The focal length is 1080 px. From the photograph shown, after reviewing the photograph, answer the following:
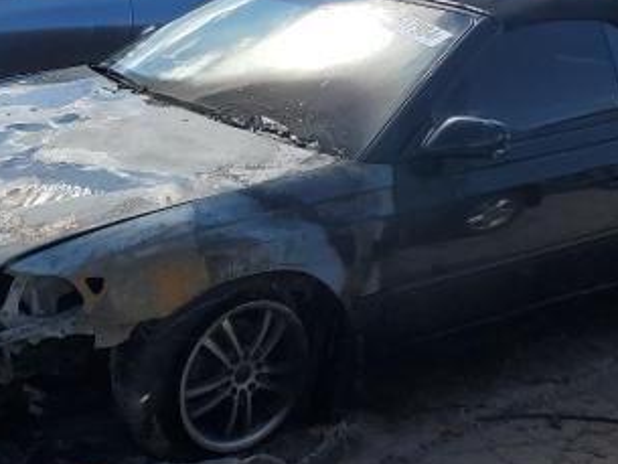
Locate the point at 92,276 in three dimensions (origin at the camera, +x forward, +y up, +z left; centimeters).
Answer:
(289, -12, 59)

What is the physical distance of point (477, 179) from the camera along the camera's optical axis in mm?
3748

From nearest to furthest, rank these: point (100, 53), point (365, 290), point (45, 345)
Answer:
point (45, 345), point (365, 290), point (100, 53)

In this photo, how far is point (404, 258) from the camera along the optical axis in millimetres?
3559

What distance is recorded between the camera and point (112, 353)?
3.09m

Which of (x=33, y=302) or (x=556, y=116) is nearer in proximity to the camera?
(x=33, y=302)

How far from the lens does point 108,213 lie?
9.97 feet

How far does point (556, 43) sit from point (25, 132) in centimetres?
203

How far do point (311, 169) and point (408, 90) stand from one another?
0.51 meters

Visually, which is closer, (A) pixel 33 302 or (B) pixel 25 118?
(A) pixel 33 302

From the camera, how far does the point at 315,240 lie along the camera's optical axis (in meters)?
3.32

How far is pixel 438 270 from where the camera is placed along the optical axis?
367 centimetres

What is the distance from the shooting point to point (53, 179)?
325 centimetres

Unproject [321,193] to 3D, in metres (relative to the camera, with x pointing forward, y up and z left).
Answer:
(3.37, 0.12, -0.04)

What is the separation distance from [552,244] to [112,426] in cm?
176

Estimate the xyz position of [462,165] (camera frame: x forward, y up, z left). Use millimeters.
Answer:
(3683, 228, -523)

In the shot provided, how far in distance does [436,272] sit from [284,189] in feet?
2.22

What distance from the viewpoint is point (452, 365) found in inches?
168

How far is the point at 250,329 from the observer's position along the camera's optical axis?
131 inches

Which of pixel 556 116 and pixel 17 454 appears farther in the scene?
pixel 556 116

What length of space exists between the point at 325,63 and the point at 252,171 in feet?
2.43

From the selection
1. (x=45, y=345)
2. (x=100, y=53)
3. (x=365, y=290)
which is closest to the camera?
(x=45, y=345)

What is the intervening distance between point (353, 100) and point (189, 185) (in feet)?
2.54
